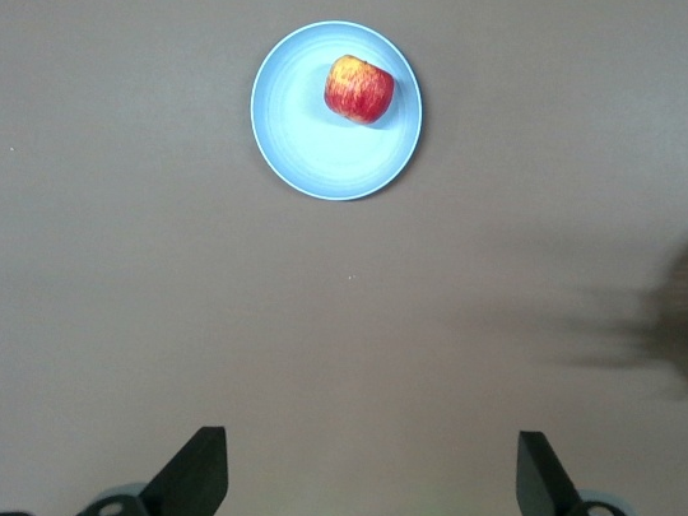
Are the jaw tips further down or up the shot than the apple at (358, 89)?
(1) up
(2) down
(2)
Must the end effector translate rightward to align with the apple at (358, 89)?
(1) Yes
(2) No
(2)
